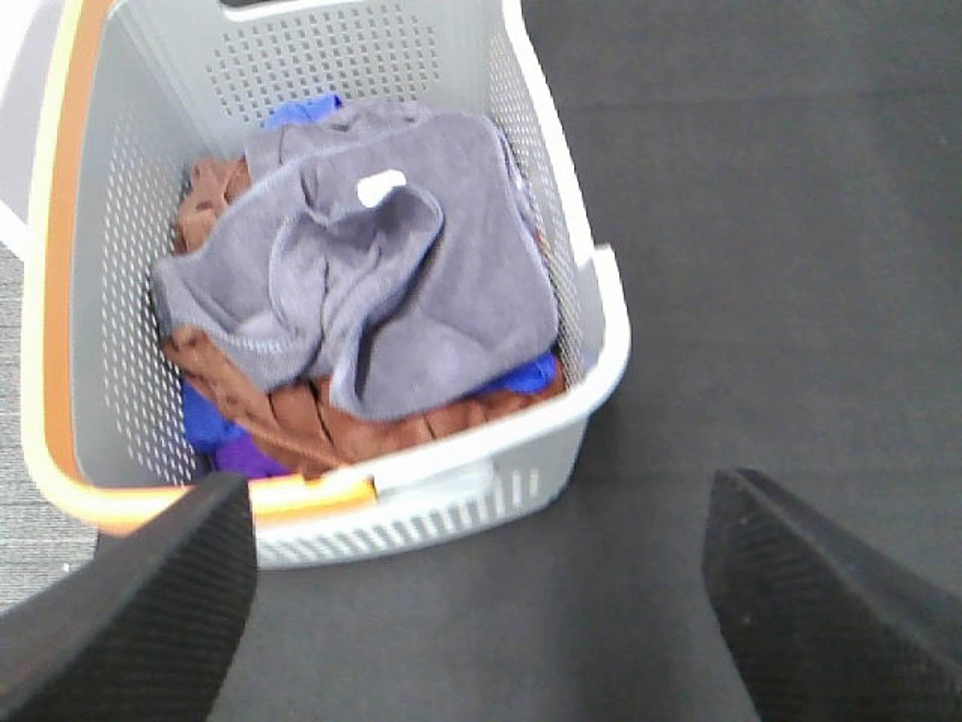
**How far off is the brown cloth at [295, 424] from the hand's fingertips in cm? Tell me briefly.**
Roughly 34.1 cm.

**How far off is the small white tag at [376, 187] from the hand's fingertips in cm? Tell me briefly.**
Roughly 35.6 cm.

